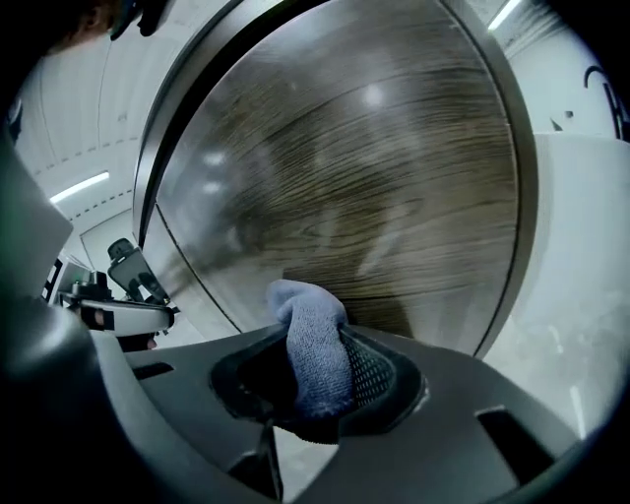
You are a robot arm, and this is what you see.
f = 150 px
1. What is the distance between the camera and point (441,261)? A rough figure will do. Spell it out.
eight centimetres
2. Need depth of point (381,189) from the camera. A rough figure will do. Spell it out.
eight centimetres
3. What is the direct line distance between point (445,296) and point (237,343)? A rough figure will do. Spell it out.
fourteen centimetres
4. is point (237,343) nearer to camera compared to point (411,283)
yep
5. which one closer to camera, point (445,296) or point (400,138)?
point (400,138)
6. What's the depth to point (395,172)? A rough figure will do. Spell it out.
seven centimetres
